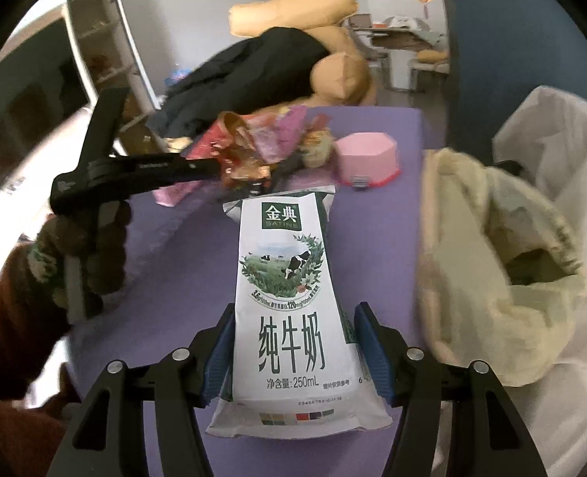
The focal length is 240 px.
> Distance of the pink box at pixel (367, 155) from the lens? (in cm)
It's 19.9 centimetres away.
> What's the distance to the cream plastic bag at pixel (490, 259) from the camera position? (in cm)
13.8 centimetres, roughly.
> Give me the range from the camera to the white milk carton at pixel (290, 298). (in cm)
The camera is 11.0 centimetres from the white milk carton at pixel (290, 298).
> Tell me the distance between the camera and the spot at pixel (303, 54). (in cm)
That's 61.7 centimetres.
